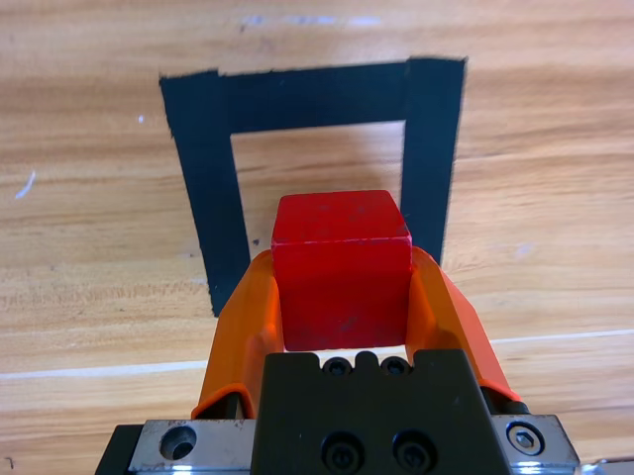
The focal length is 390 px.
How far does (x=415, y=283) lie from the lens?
11.2 cm

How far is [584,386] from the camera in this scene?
21.5cm

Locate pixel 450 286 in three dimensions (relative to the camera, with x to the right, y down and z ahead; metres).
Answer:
(0.038, 0.013, 0.110)

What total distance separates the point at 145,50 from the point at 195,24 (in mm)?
19

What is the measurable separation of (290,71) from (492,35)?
6.7cm

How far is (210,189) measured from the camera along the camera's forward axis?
14.9cm

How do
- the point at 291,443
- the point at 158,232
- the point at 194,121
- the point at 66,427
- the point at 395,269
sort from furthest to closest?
1. the point at 66,427
2. the point at 158,232
3. the point at 194,121
4. the point at 395,269
5. the point at 291,443

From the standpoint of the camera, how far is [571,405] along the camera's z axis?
222mm

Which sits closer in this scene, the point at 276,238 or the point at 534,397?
the point at 276,238

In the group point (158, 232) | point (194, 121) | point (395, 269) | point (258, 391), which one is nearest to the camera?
point (258, 391)

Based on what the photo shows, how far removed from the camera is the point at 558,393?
0.217m

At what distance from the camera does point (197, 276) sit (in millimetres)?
168

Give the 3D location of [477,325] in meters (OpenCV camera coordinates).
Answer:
(0.042, 0.022, 0.100)

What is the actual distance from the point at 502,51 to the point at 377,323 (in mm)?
99

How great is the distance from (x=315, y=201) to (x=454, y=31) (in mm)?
71

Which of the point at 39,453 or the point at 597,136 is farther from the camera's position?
the point at 39,453

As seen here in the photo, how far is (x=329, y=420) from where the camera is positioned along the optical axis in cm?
6.6

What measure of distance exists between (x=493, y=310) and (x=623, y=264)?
0.060 metres

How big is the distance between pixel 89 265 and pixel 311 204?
0.334 ft

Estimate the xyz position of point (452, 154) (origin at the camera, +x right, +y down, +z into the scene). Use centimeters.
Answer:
(5.1, -3.2, 14.6)

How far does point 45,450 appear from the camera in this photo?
222 mm

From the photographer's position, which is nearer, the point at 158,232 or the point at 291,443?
the point at 291,443

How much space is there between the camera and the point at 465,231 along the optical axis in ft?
0.532
